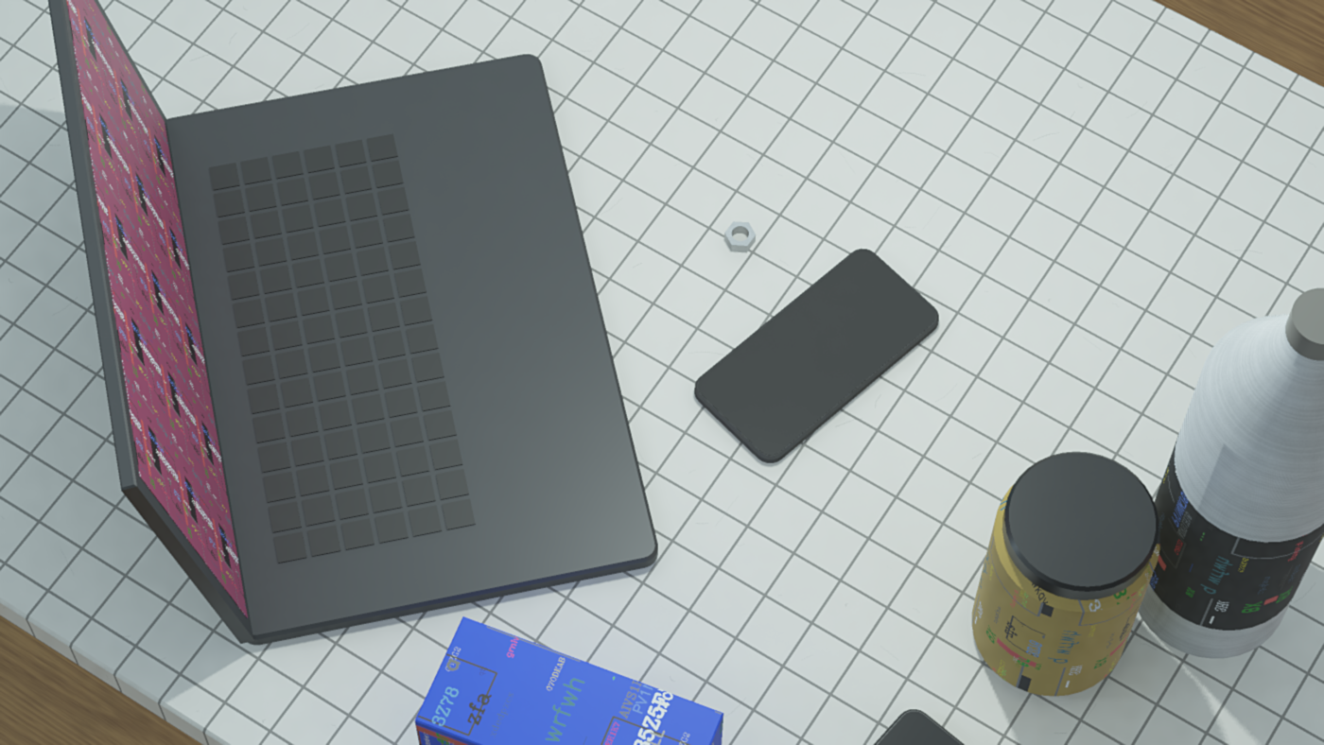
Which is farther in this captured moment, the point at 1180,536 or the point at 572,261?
the point at 572,261

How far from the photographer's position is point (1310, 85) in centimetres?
178.1

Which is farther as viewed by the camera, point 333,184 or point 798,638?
point 333,184

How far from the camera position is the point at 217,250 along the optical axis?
1.709m

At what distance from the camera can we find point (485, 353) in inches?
66.07

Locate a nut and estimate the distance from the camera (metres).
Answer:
[740, 229], 1.726 metres

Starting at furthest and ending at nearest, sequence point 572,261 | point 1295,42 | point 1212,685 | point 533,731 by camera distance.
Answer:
point 1295,42
point 572,261
point 1212,685
point 533,731

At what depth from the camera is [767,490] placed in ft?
5.419

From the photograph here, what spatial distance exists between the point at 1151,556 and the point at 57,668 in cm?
113.4

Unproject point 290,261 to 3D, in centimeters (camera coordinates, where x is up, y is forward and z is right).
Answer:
(6.5, 170.6, -21.7)

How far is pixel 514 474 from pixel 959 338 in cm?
27.3

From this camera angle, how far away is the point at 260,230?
1.714 meters

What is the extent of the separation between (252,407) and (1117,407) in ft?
1.626

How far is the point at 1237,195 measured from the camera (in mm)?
1744

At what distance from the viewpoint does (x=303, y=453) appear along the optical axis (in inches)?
64.82

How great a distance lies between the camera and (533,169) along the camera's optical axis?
1.736 m

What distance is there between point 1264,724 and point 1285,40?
116.8 centimetres

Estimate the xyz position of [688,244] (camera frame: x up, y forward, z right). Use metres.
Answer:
(0.076, 1.726, 0.015)

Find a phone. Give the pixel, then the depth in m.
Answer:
(816, 355), 1.683 m
